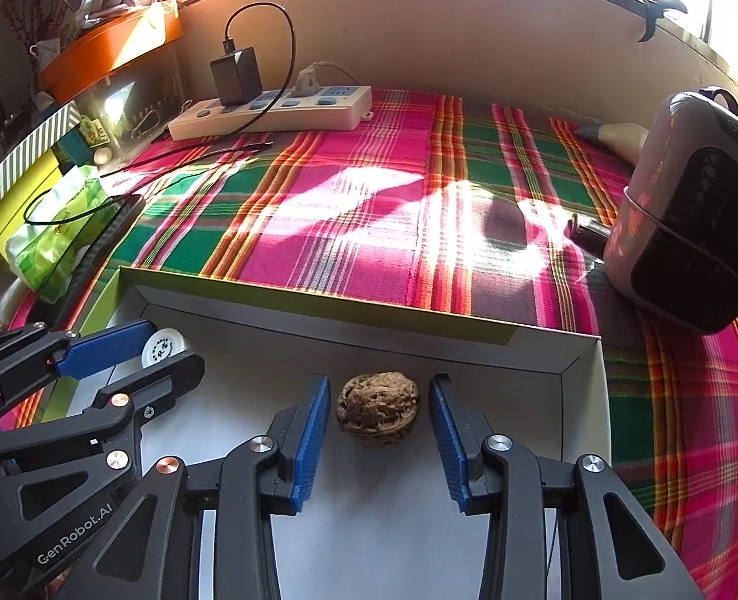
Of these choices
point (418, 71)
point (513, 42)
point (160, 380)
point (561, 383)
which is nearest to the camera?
point (160, 380)

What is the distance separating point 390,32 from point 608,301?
1.302ft

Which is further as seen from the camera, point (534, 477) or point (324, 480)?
point (324, 480)

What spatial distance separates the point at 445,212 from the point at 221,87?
298 mm

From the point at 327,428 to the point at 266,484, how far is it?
0.060m

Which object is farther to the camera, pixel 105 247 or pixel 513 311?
pixel 105 247

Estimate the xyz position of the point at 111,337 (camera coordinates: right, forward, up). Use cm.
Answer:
(-12.3, 11.5, -1.7)

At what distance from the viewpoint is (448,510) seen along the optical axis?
10.2 cm

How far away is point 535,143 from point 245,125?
302mm

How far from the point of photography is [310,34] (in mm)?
327

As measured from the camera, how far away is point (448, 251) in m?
0.179

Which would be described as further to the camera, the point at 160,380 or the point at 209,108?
the point at 209,108

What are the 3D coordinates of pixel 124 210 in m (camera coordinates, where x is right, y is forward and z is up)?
(-0.223, 0.220, 0.081)

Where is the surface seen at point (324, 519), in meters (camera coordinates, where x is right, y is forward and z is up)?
(-0.018, 0.103, -0.085)

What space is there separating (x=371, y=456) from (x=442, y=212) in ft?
0.500

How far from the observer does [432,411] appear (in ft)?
0.357

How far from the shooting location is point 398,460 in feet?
0.379

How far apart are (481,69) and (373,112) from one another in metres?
0.166

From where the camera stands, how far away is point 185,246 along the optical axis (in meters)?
0.196

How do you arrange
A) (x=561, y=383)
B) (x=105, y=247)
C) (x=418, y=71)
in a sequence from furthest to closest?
(x=418, y=71)
(x=105, y=247)
(x=561, y=383)

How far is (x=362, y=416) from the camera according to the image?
0.102 metres

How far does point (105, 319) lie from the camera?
134mm

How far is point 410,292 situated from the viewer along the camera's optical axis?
0.164 meters
